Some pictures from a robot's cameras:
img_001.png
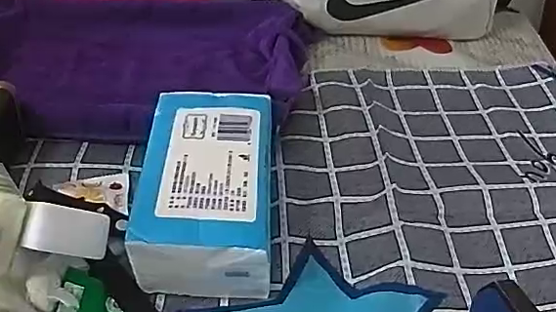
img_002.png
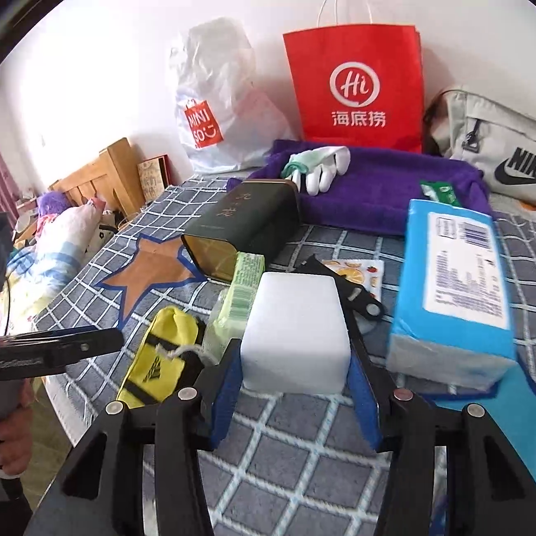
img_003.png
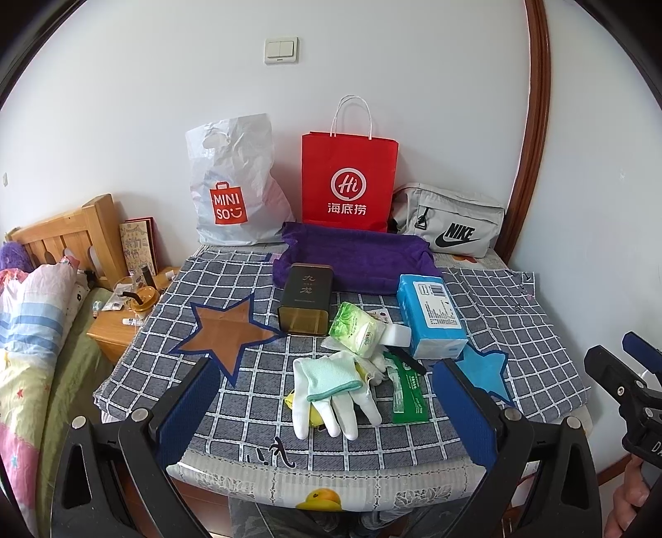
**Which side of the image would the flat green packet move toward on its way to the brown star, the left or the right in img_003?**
left

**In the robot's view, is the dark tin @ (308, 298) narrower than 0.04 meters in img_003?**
no

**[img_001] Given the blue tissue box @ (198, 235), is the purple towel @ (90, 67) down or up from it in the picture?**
up

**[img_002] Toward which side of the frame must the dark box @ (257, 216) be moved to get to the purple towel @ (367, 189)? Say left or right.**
right

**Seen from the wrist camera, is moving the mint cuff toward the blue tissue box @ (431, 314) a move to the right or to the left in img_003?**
right

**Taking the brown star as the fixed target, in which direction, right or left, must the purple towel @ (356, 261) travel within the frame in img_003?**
left

